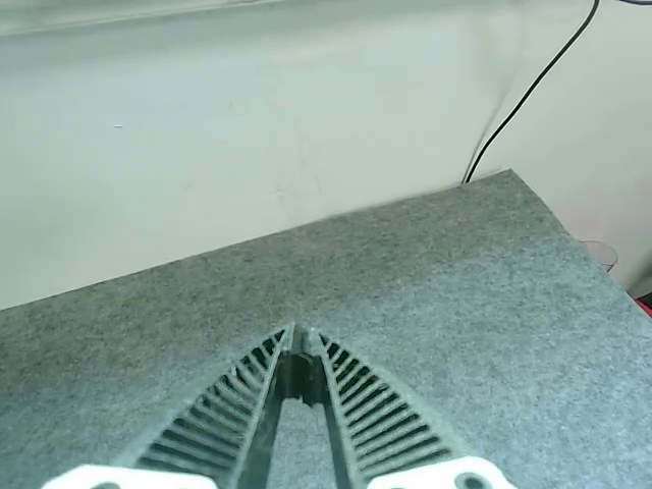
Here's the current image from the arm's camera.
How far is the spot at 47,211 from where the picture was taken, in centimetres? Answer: 34.5 cm
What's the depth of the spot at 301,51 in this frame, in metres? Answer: 0.327 m
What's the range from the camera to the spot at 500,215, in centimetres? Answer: 47.2 cm
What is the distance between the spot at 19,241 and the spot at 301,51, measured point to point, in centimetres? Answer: 25.8 cm
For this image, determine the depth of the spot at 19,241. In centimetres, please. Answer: 35.5 cm
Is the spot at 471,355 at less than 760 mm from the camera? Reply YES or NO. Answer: YES
